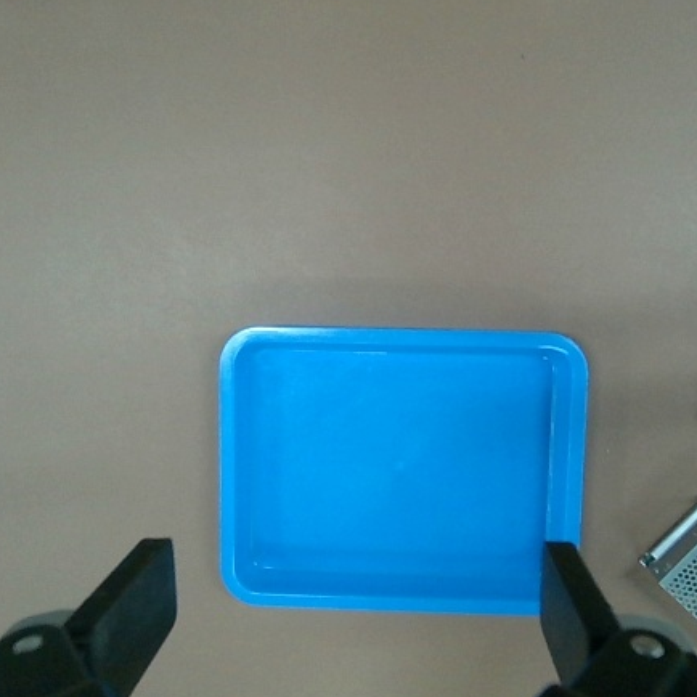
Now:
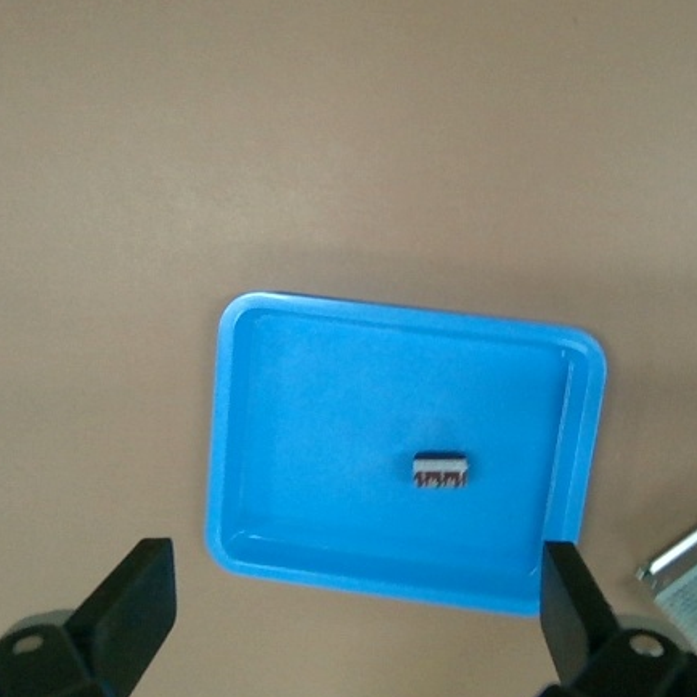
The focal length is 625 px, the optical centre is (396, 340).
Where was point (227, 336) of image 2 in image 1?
[228, 372]
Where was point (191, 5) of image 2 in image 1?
[173, 70]
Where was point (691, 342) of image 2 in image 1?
[662, 337]
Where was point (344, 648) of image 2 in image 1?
[365, 670]
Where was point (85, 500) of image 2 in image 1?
[98, 548]
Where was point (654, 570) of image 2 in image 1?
[656, 557]
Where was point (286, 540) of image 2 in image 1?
[300, 567]
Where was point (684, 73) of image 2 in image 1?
[626, 95]
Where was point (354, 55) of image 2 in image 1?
[326, 103]
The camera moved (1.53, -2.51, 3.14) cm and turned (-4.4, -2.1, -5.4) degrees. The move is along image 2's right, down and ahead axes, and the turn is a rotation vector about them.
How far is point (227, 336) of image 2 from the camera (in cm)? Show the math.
In image 1: (228, 372)
Lens distortion: small
Without the rotation = (228, 372) rotated by (4.4, 2.1, 5.4) degrees = (252, 309)
Shift in y = 309 - 336 = -27 px
Pixels from centre = 309 - 340 = -31 px
Depth = (focal length * move down - pixels from centre * move ahead) / shift = (625 * (-2.51) - (-31) * 3.14) / (-27) = (-1568.75 - (-97.34)) / (-27) = -1471.41 / (-27) = 54.5 cm
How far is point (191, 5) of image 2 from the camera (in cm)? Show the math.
In image 1: (173, 70)
Lens distortion: small
Without the rotation = (173, 70) rotated by (4.4, 2.1, 5.4) degrees = (220, -5)
Shift in x = 220 - 191 = 29 px
Pixels from centre = 220 - 396 = -176 px
Depth = (focal length * move right - pixels from centre * move ahead) / shift = (625 * 1.53 - (-176) * 3.14) / 29 = (956.25 - (-552.64)) / 29 = 1508.89 / 29 = 52.0 cm
